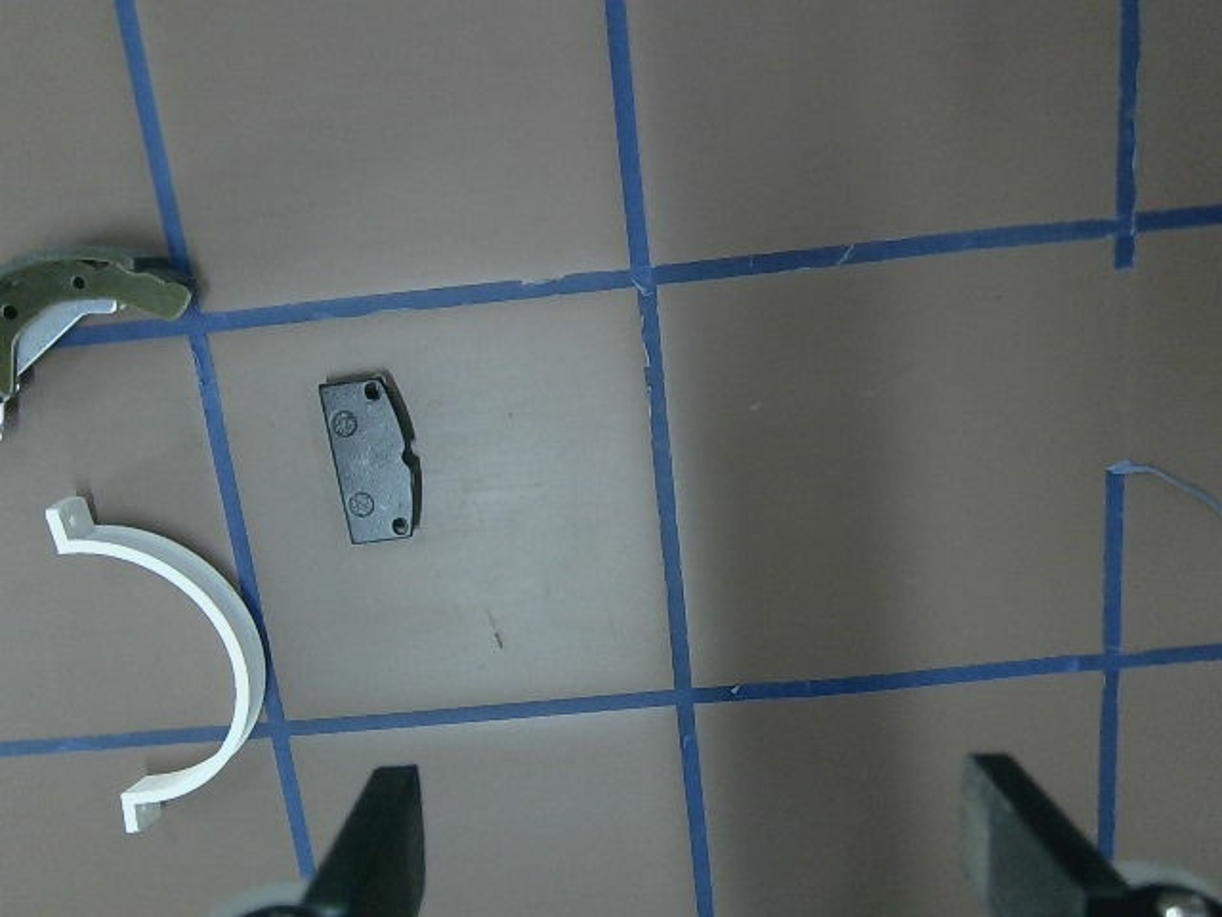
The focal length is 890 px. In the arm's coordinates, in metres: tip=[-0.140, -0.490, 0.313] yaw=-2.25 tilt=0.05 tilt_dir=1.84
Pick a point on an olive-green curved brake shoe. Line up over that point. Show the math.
Olive-green curved brake shoe: at (48, 291)
Spot straight below the gripper: (662, 474)
Error right in the image ≈ -0.310 m
Error up in the image ≈ 0.103 m
Image right, in the arm's axes = (cos(yaw), sin(yaw)) = (cos(-2.25), sin(-2.25)) = (-0.628, -0.778)
Image up, in the arm's axes = (-sin(yaw), cos(yaw)) = (0.778, -0.628)
Move = error right × image right + error up × image up = -0.310 × (-0.628, -0.778) + 0.103 × (0.778, -0.628) = (0.275, 0.176) m
New position = tip + move = (-0.140, -0.490) + (0.275, 0.176) = (0.135, -0.314) m
Length of the move = √(0.275² + 0.176²) = 0.326 m
Lined up before moving (within 0.02 m)? 0.326 ≥ 0.02, so no
